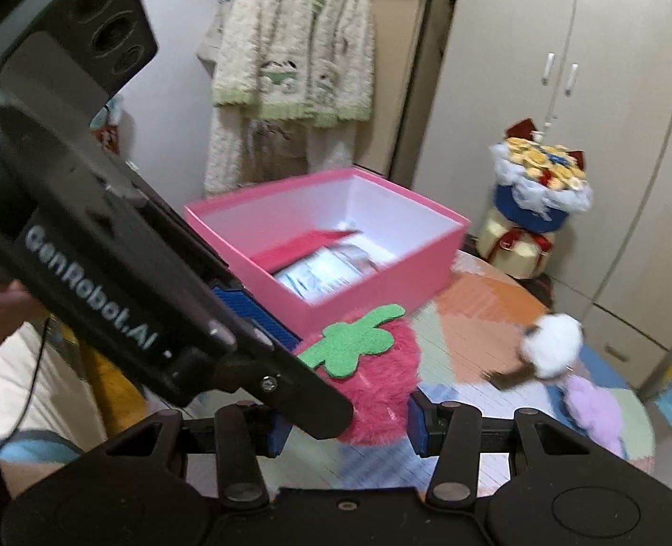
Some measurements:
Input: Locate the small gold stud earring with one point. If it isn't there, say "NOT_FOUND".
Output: NOT_FOUND
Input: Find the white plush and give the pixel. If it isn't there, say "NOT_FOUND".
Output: x=552, y=343
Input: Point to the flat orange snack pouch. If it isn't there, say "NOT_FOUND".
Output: NOT_FOUND
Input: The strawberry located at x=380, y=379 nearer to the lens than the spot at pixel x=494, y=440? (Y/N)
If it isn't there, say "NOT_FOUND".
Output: N.
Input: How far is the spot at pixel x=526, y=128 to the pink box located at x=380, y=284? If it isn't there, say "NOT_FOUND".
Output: About 0.71 metres.
